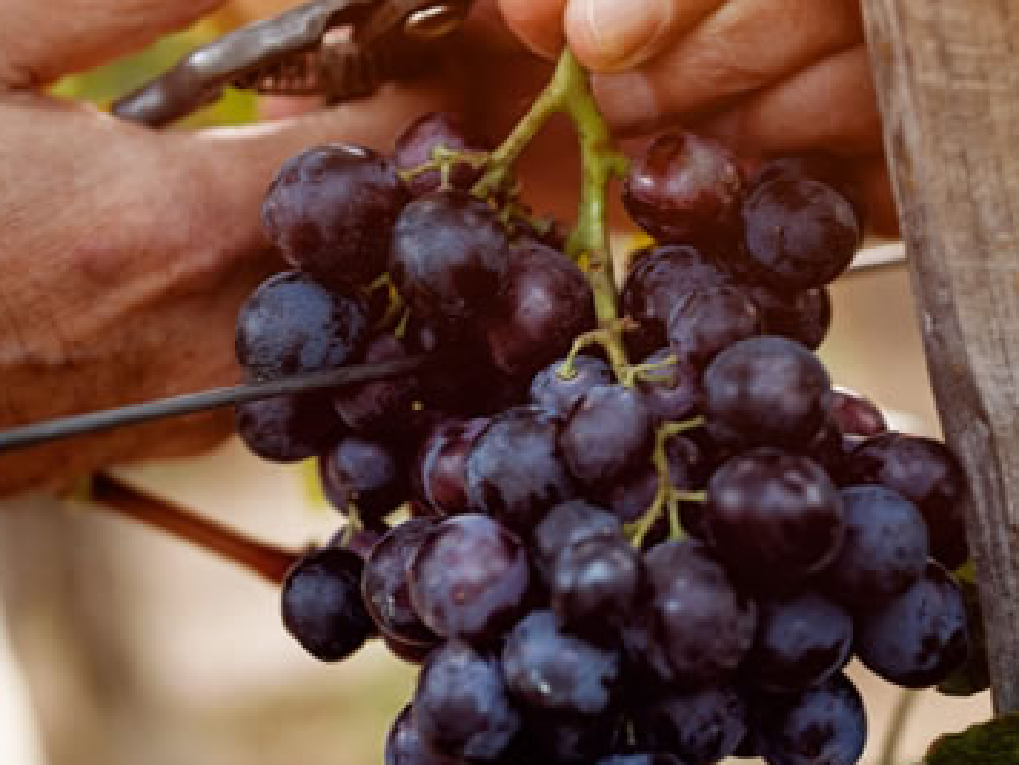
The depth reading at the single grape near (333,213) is 0.349 m.
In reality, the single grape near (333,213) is 0.020 m wide.
